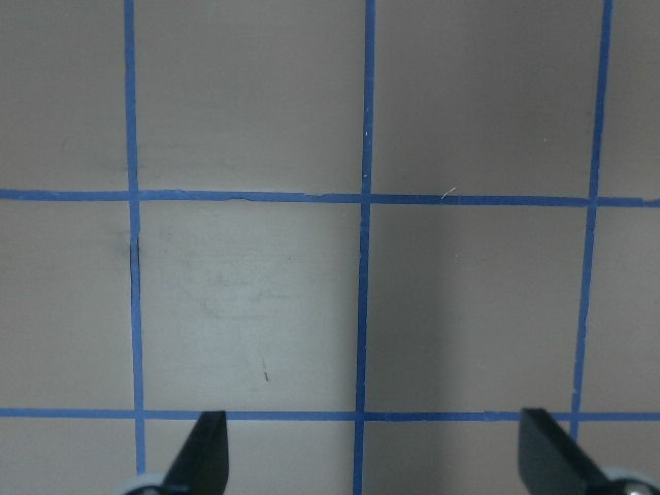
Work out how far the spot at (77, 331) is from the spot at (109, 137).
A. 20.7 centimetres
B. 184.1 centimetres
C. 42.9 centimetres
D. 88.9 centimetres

A.

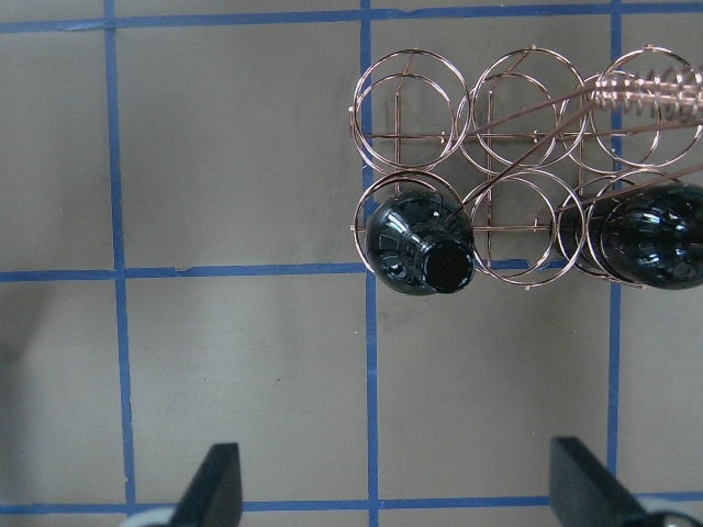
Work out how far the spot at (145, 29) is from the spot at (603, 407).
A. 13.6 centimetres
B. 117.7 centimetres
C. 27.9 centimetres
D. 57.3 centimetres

D.

